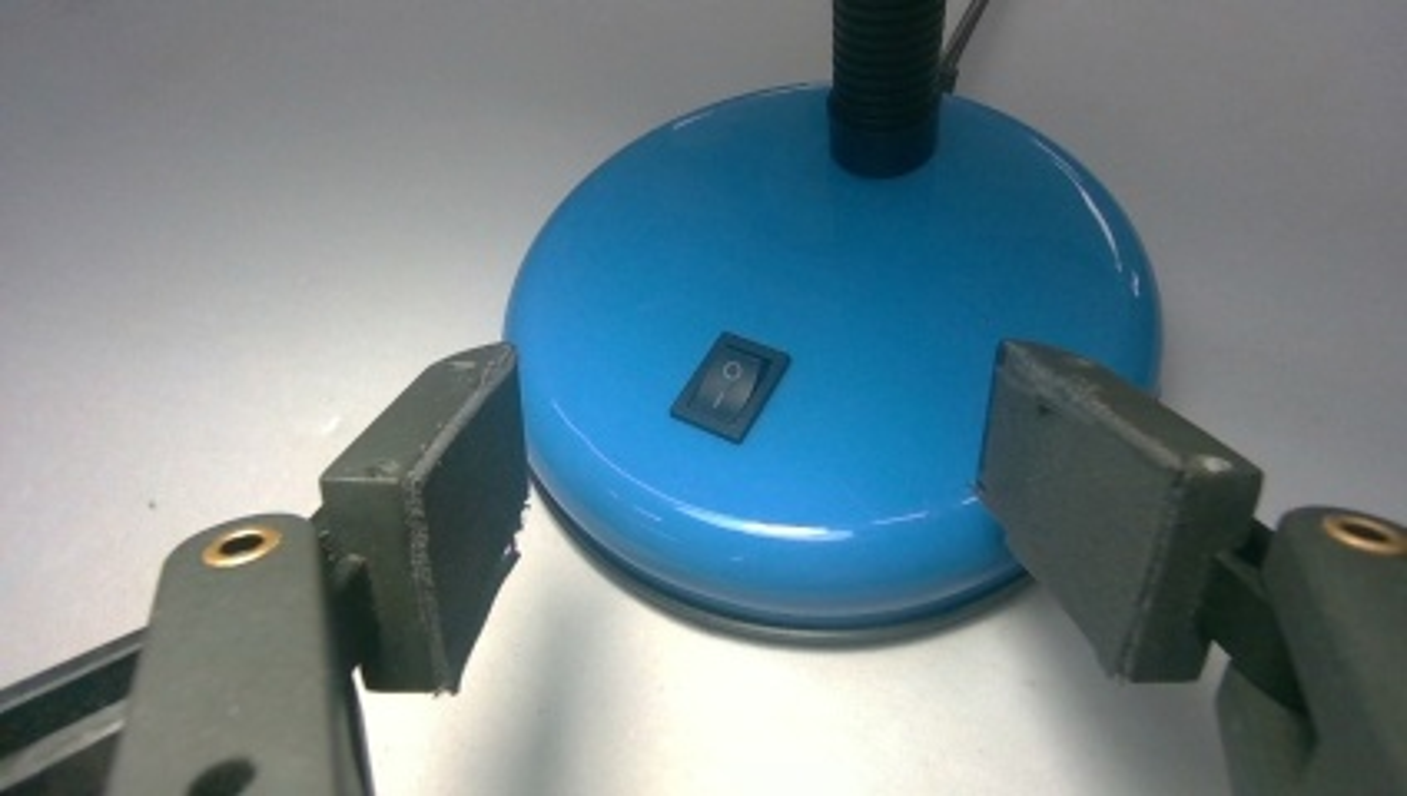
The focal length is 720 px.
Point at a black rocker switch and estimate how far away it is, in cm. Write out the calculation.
Location: (735, 379)
Edge pixels: (700, 367), (763, 405)
Apparent size = √((763 − 700)² + (405 − 367)²) = 74 px
True size ≈ 1.4 cm
Distance from the camera = focal length × true size / apparent size = 720 × 1.4 / 74 = 13.6 cm
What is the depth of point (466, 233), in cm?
21.1
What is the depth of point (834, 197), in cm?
16.0
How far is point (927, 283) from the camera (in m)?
0.144
